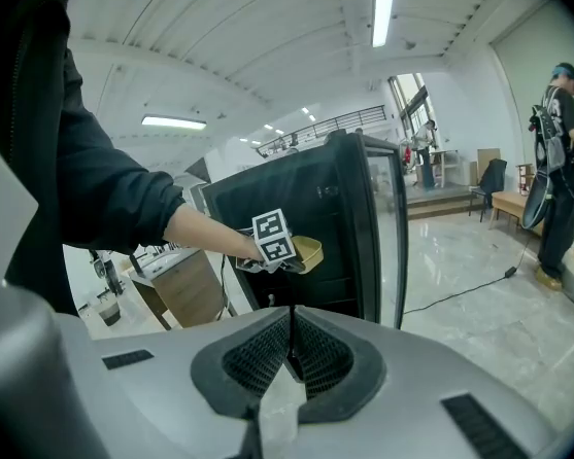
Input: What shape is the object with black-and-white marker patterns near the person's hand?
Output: A cube
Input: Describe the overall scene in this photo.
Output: A gripper camera looks out over a bright indoor space with white walls and ceiling lights. A person in dark sleeves reaches across in front of a large black cabinet with a glass door, with a marker cube and a yellow container near the hand. Other people and some chairs are visible in the background on the right.
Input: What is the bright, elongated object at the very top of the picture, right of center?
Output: It is a ceiling light.
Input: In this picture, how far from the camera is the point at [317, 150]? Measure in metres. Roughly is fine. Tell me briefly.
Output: That's 0.3 m.
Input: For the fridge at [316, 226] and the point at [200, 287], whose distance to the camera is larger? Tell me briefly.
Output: the point at [200, 287]
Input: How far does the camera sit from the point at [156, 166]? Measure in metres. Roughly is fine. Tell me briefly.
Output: About 3.7 m from the camera.
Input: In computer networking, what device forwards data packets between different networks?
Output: A router
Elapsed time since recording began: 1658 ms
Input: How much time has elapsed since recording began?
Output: 1658 ms
